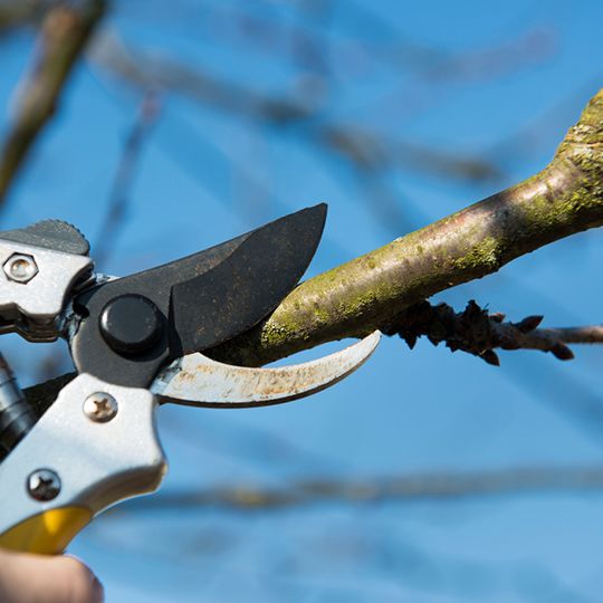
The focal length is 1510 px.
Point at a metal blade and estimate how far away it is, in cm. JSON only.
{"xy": [198, 297], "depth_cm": 40.1}
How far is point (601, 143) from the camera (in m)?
0.391
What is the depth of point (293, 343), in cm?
39.5
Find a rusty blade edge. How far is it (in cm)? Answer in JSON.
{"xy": [256, 382], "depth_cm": 38.7}
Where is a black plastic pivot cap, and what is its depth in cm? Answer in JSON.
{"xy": [131, 324], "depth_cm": 39.5}
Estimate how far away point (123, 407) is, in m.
0.382
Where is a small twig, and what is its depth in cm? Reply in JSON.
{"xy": [487, 332], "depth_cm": 41.4}
